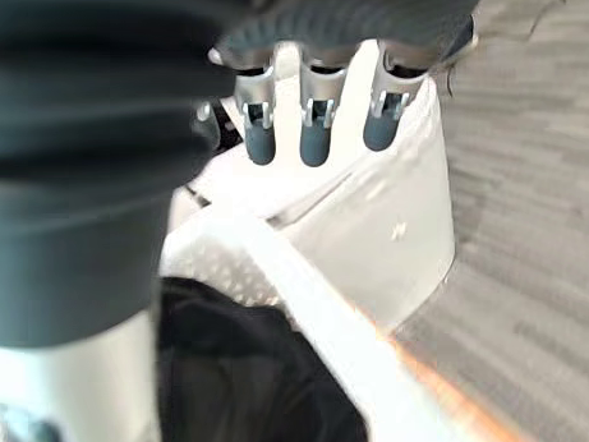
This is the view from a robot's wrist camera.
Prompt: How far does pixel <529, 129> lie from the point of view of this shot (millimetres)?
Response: around 1083 millimetres

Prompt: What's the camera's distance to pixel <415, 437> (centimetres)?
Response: around 21 centimetres

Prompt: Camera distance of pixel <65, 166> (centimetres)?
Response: around 5 centimetres

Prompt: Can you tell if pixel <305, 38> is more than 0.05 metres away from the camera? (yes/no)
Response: yes

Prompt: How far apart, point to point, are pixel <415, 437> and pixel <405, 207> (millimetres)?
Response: around 576 millimetres

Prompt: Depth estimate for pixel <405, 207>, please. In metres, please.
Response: around 0.75 metres

